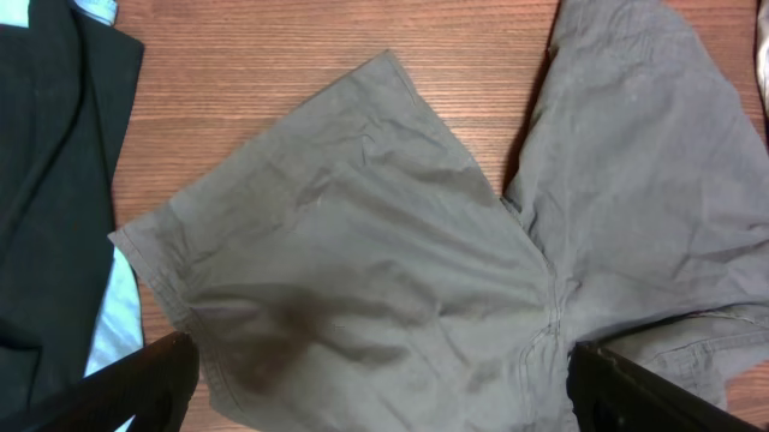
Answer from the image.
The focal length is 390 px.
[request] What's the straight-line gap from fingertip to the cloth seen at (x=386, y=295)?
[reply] 9.8 in.
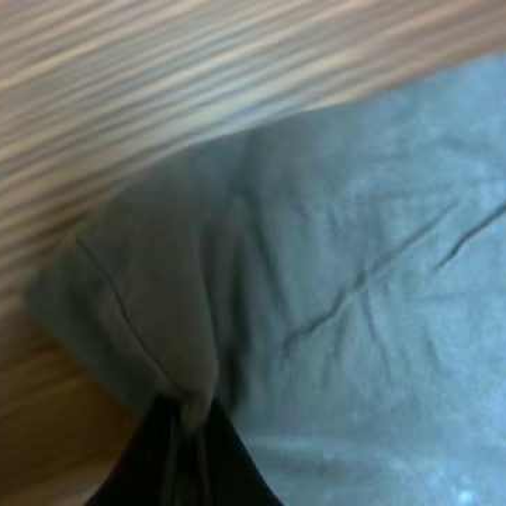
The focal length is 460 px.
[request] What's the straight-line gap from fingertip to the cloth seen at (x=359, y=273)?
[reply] 1.9 in.
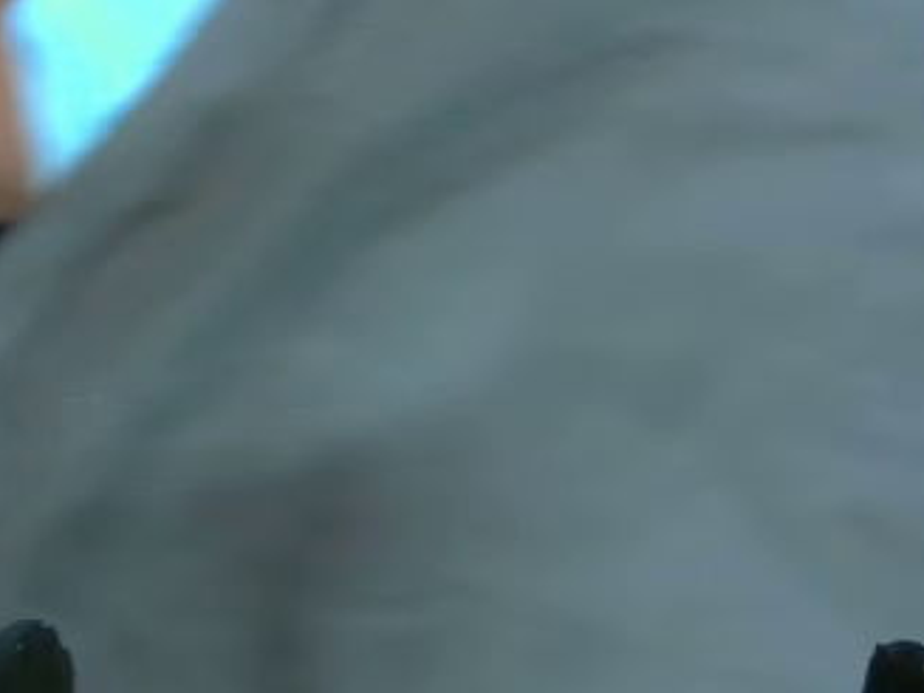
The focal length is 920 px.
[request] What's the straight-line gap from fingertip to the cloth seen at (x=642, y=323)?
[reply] 5.8 in.
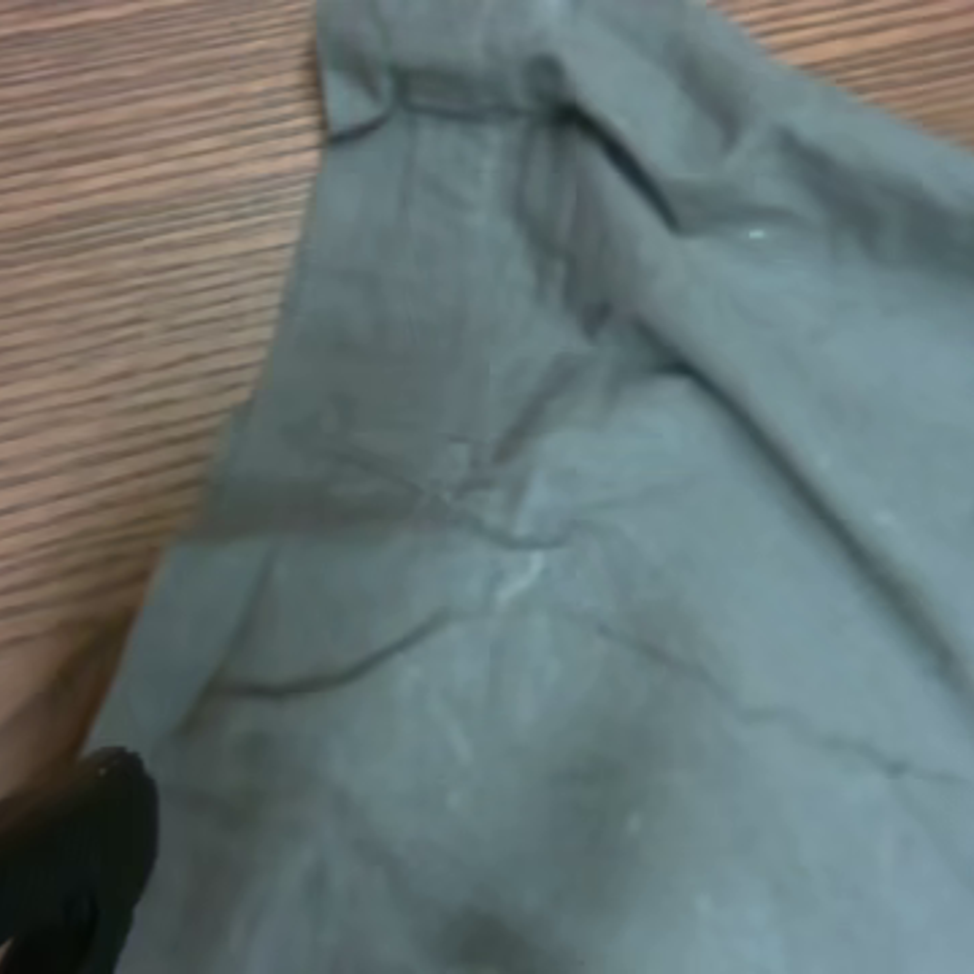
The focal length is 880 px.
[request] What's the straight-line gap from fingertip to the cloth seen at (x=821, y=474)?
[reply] 6.2 in.
